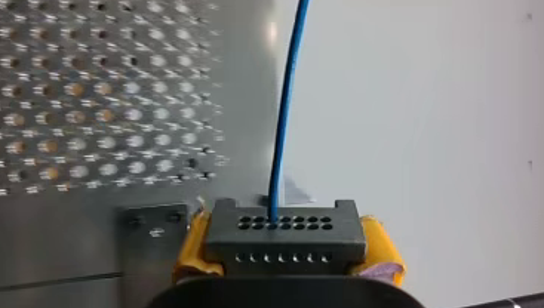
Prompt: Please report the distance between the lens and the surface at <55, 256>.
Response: 32.7 centimeters

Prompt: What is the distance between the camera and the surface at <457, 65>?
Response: 42.4 centimeters

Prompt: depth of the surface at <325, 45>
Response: 38.7 centimeters

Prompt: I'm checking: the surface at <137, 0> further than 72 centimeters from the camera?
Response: No

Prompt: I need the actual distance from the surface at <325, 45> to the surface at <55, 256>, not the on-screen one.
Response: 27.1 centimeters

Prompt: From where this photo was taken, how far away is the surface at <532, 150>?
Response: 45.1 centimeters

